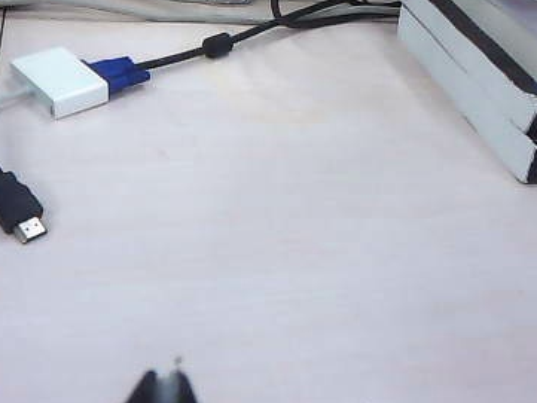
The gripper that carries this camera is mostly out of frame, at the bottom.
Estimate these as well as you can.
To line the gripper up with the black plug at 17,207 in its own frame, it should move 9.8 cm to the left and 11.9 cm down.
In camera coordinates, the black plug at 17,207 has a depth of 33.6 cm.
